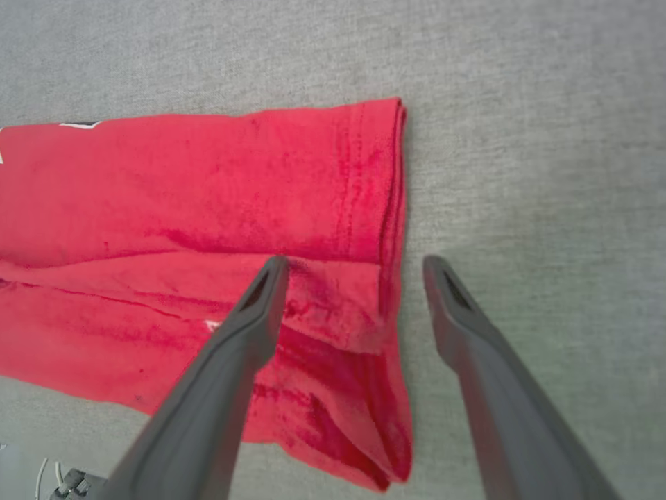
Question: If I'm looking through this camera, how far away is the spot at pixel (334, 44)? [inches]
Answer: The camera is 5.4 inches from the spot at pixel (334, 44).

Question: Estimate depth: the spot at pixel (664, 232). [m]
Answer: I'd say 0.099 metres.

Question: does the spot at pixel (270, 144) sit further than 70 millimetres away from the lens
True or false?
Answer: True

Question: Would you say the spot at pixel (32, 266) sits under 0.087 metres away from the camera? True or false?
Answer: False

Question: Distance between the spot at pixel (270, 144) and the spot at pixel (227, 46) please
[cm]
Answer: About 5.6 centimetres, straight-line.

